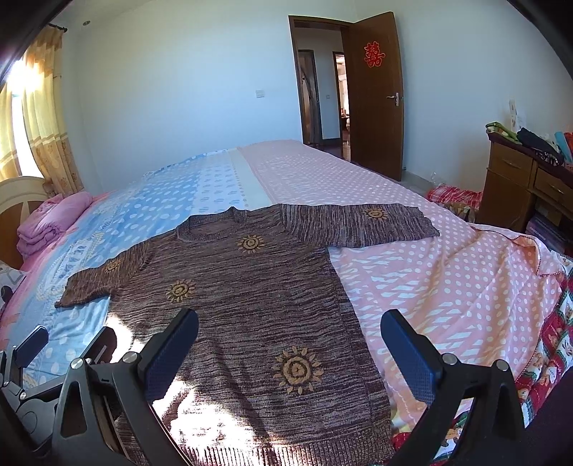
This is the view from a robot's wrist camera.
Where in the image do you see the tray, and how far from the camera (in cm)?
I don't see the tray anywhere in the frame.
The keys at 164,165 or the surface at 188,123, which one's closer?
I don't see the keys anywhere in the frame.
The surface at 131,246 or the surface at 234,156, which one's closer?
The surface at 131,246 is nearer.
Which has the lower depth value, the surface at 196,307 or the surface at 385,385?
Going with the surface at 385,385.
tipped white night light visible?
no
